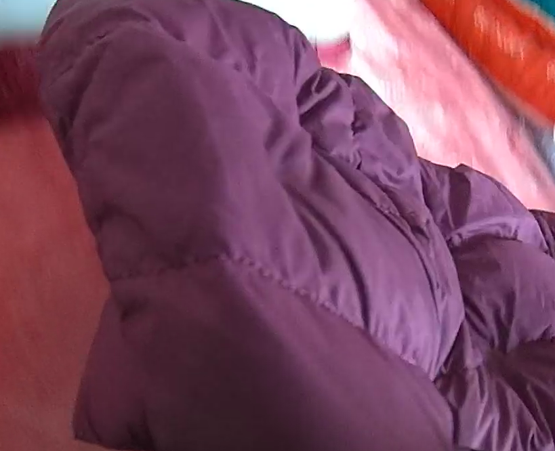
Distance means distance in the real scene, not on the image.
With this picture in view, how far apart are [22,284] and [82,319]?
3.4 centimetres

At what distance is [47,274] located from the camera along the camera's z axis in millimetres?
227

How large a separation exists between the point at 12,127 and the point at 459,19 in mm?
1295

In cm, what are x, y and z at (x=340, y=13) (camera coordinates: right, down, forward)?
(5.4, -20.4, 44.8)

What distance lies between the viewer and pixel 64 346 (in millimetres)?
213

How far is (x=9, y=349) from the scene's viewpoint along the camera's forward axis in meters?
0.194

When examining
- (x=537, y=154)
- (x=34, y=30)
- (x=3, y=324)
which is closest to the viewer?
(x=3, y=324)

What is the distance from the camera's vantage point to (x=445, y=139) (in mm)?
766

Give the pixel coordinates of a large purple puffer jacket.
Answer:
(312, 254)

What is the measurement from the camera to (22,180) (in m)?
0.246

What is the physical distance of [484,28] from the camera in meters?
1.210

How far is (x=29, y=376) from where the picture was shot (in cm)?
19.3

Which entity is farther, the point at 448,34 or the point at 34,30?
the point at 448,34

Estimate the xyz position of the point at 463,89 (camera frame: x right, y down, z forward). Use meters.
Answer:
(0.404, -0.316, 1.046)

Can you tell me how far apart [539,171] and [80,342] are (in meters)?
1.248

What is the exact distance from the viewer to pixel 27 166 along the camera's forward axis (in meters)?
0.252

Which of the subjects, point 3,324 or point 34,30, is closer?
point 3,324

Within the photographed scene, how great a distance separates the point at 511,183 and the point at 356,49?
0.431 metres
